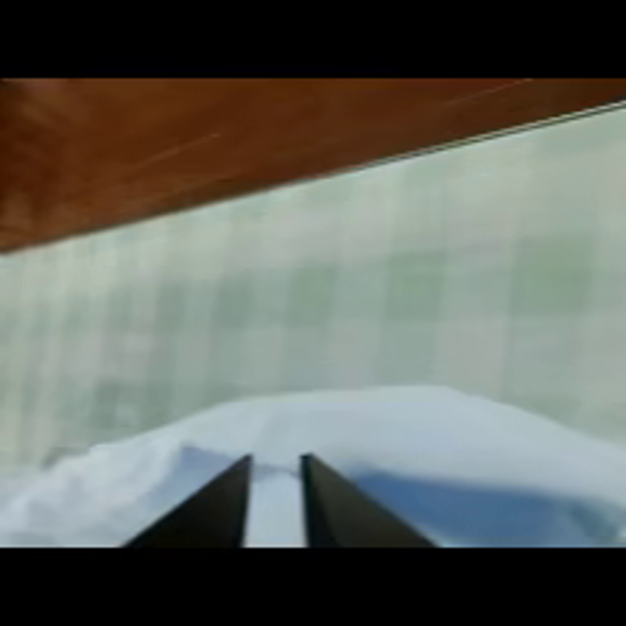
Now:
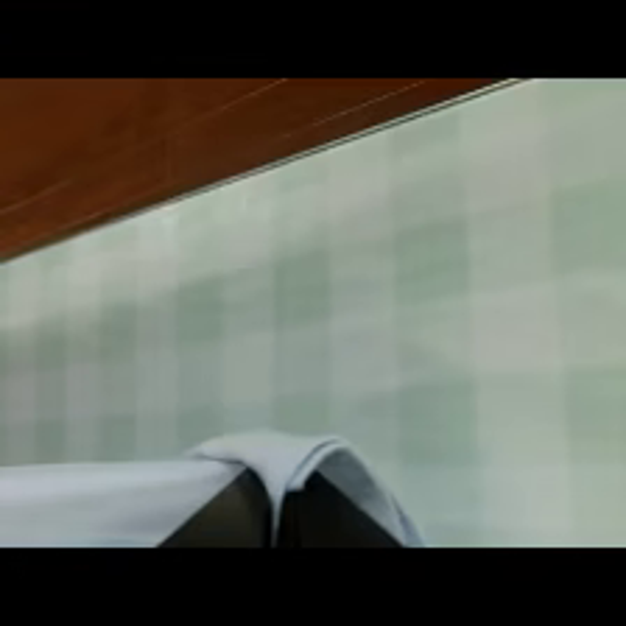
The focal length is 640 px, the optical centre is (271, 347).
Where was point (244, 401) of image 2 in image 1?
[460, 391]
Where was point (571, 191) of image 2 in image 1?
out of view
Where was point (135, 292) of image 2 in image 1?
[336, 254]
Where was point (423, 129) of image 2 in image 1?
out of view
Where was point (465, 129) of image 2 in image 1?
out of view
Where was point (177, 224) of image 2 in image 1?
[396, 184]
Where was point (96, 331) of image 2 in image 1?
[285, 292]
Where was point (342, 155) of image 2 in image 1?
out of view
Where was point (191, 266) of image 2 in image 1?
[408, 232]
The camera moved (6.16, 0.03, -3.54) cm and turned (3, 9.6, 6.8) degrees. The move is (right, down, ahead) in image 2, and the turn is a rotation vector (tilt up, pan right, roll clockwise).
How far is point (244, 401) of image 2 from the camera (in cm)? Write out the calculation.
Match in image 1: (460, 391)
Lens distortion: small
Without the rotation = (460, 391) rotated by (-3, -9.6, -6.8) degrees = (354, 407)
Disparity in x = 354 - 244 = 110 px
Pixels from centre = 354 - 271 = 83 px
Depth = (focal length · move right - pixels from centre · move ahead) / disparity = (640 · 6.16 - 83 · (-3.54)) / 110 = (3942.4 - (-293.82)) / 110 = 4236.22 / 110 = 38.5 cm
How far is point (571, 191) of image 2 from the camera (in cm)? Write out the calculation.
Match in image 1: out of view, so can't triangulate
Depth ≈ 28.7 cm
